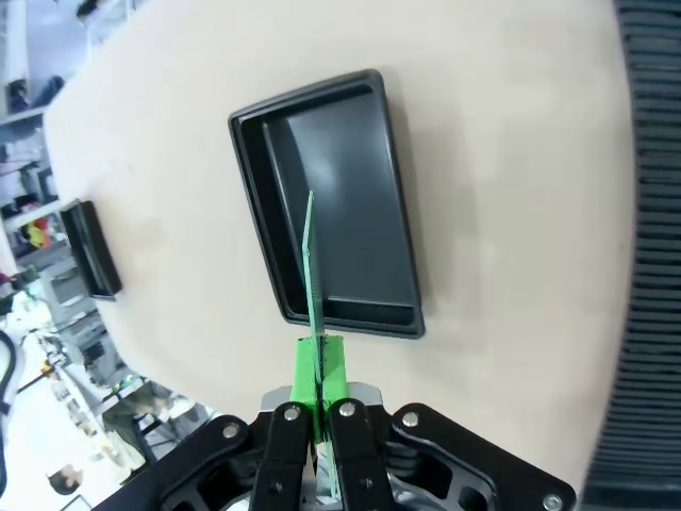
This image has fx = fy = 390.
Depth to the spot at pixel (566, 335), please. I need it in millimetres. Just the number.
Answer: 243
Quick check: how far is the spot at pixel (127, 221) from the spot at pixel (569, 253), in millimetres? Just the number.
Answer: 546
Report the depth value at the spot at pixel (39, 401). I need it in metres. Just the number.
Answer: 1.757
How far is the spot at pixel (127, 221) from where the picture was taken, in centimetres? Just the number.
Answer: 50.4
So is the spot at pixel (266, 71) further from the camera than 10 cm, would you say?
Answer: Yes.
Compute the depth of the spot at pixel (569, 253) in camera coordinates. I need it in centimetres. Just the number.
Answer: 22.2
